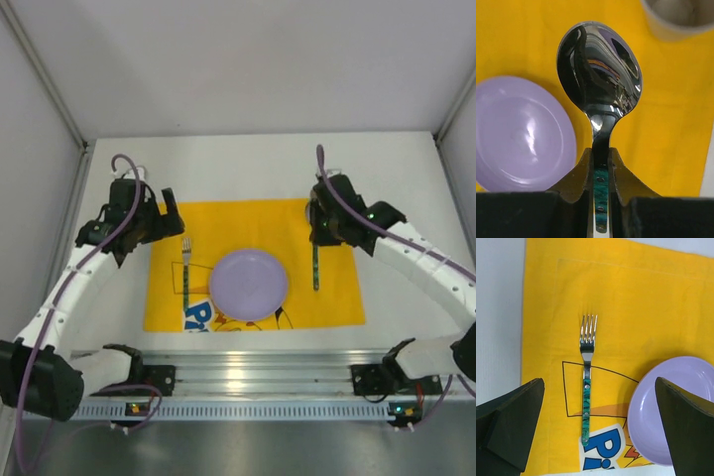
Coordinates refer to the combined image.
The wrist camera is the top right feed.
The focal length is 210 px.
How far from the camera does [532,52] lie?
12.20 inches

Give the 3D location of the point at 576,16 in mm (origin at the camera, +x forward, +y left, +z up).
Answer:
(287, 25, 141)

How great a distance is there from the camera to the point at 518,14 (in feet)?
0.998

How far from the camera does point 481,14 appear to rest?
31.6 centimetres

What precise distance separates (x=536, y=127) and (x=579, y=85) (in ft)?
0.721

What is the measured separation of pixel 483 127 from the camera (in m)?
0.341

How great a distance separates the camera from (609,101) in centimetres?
12.4

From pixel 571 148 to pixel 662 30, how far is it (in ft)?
0.646

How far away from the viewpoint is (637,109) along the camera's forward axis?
29.3 centimetres

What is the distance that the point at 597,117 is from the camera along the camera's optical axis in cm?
12.7

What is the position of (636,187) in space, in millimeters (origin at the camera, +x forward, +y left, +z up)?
(79, -16, -27)

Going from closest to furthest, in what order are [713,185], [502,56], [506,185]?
1. [713,185]
2. [502,56]
3. [506,185]

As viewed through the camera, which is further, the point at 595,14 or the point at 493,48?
the point at 493,48

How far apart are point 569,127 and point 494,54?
16.2cm

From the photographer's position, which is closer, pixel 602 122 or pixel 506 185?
pixel 602 122

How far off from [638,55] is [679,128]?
11.8 cm

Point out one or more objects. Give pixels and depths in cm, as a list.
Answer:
- spoon (600, 64): 12.0 cm

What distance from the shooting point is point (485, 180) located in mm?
346
